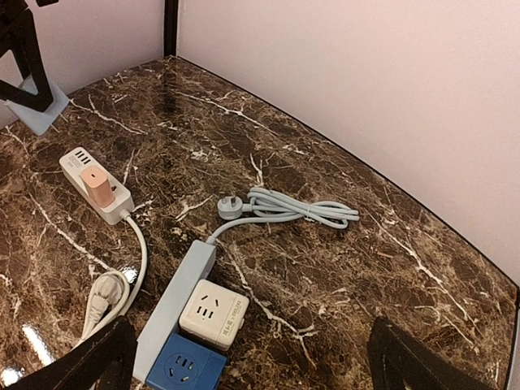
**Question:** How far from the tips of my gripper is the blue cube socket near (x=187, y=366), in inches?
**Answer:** 6.8 inches in a straight line.

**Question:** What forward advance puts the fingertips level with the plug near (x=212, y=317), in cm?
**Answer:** About 11.7 centimetres, forward only.

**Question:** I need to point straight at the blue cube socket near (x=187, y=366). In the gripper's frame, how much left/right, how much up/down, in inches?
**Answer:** Go 2.4 inches left and 5.8 inches down.

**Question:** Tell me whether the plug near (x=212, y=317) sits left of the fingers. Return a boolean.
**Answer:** True

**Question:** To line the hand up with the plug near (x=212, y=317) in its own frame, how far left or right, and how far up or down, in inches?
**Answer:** It's 1.6 inches left and 5.2 inches down.

